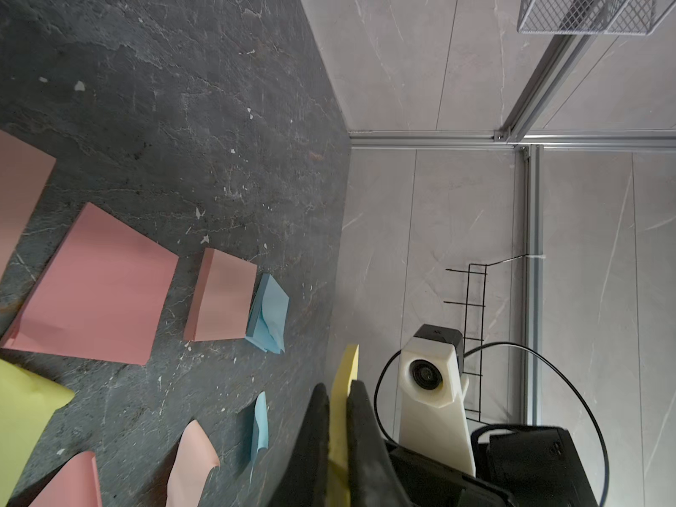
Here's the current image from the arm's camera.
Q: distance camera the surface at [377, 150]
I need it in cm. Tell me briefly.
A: Somewhere near 82.0 cm.
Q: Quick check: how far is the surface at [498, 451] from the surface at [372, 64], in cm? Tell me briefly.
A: About 59.8 cm, straight-line.
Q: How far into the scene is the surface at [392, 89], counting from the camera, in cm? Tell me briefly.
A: Roughly 61.8 cm.
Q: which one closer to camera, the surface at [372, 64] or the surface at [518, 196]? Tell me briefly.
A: Going with the surface at [372, 64].
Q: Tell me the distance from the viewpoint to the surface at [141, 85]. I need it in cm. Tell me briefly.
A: About 18.4 cm.
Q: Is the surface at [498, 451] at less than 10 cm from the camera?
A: no
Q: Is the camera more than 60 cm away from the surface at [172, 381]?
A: no
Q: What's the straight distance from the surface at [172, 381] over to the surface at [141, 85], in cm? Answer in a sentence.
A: It's about 20.8 cm.
